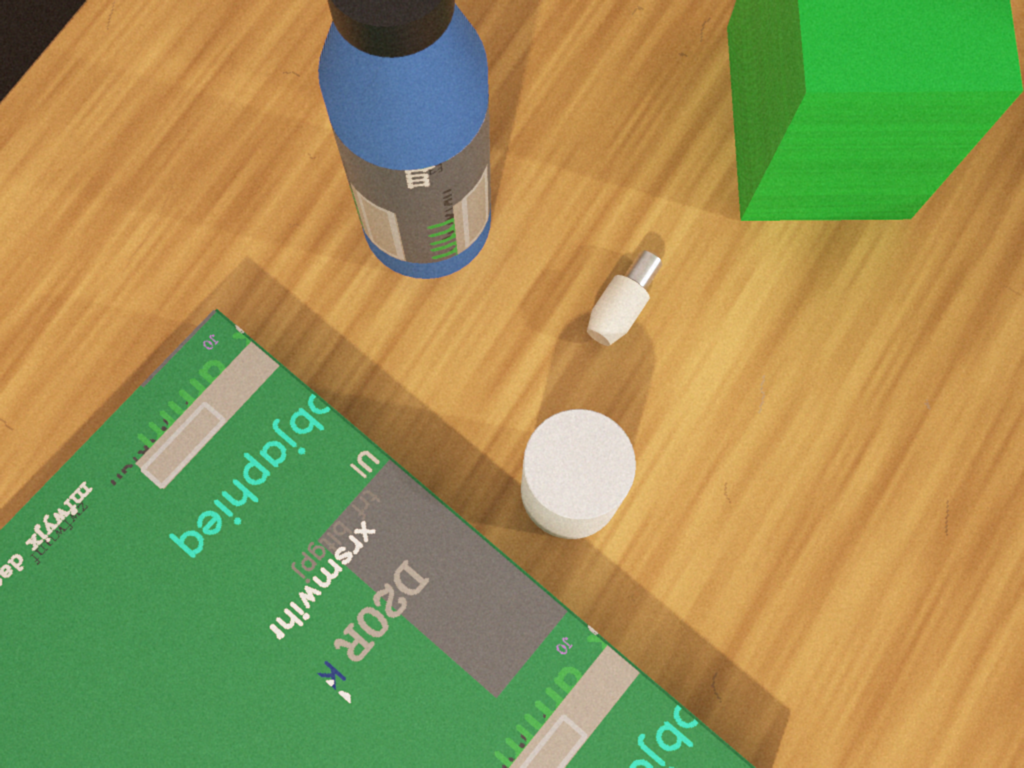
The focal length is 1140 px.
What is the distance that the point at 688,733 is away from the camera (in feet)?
1.072

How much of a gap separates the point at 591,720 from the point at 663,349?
0.415 feet

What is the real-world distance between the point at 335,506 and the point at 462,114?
124 mm

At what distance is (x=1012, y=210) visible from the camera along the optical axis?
400mm

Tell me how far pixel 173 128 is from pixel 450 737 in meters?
0.232

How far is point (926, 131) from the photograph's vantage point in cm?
33.5

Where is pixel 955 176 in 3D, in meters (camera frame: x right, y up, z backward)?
(0.157, 0.074, -0.403)

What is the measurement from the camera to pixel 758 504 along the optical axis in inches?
14.65

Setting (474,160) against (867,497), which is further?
(867,497)

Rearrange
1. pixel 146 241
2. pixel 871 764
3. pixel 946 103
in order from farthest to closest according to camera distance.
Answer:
pixel 146 241 → pixel 871 764 → pixel 946 103

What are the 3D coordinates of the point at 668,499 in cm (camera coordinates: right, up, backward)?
(5.1, -3.8, -37.2)

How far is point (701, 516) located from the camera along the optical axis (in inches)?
14.60

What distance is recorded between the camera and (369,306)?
0.388m

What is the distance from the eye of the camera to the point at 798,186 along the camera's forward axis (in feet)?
1.217

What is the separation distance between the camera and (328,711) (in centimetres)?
32.8

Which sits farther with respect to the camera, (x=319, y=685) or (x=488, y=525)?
(x=488, y=525)

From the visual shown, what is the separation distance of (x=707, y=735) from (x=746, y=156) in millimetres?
190
